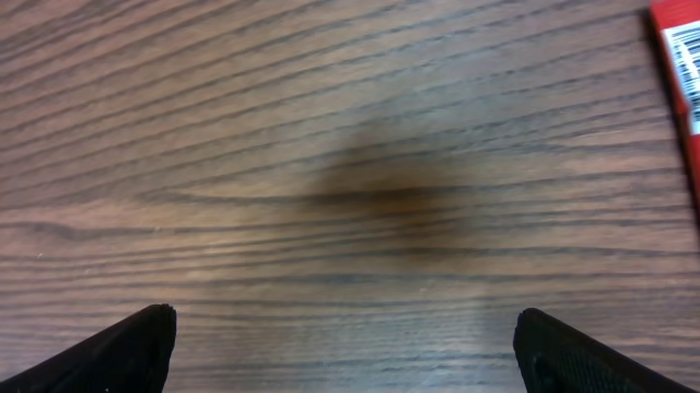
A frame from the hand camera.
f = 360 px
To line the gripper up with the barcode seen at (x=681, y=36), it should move 9.9 centimeters right and 7.1 centimeters up.
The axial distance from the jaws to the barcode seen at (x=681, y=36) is 4.3 centimeters.
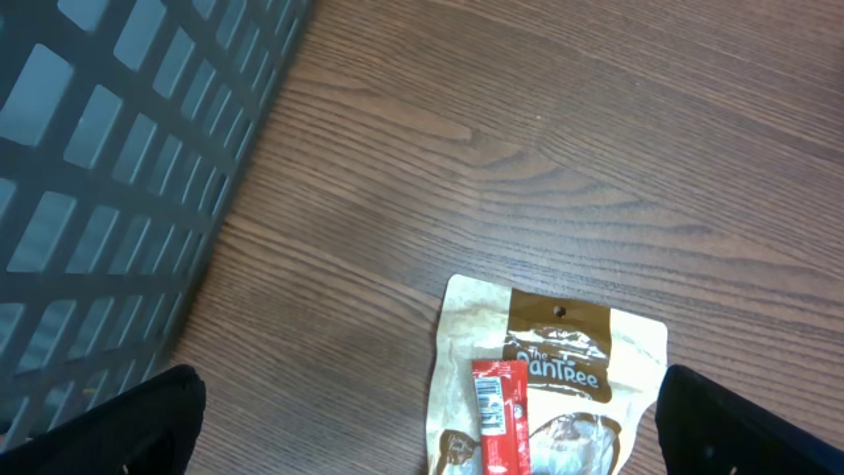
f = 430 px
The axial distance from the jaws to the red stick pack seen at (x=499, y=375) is 12.7 centimeters.
